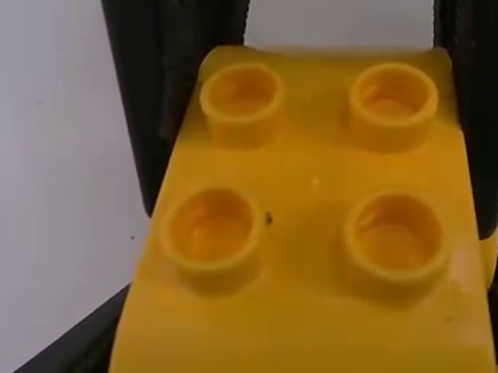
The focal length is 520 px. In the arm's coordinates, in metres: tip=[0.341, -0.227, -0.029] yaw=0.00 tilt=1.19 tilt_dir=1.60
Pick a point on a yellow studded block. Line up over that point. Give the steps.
Yellow studded block: pixel (318, 357)
Going straight down, the gripper lands at: (318, 305)
Gap right in the image: about 0.002 m
Gap up in the image: about -0.021 m
Image right, in the arm's axes = (cos(yaw), sin(yaw)) = (cos(0.00), sin(0.00)) = (1.000, 0.000)
Image up, in the arm's axes = (-sin(yaw), cos(yaw)) = (0.000, 1.000)
Move = gap right * image right + gap up * image up = 0.002 * (1.000, 0.000) + (-0.021) * (0.000, 1.000) = (0.002, -0.021) m
Goal = tip + move = (0.341, -0.227) + (0.002, -0.021) = (0.343, -0.248) m
Distance to move = sqrt(0.002^2 + (-0.021)^2) = 0.021 m
Lined up to begin with (within 0.02 m)? 0.021 >= 0.02, so no
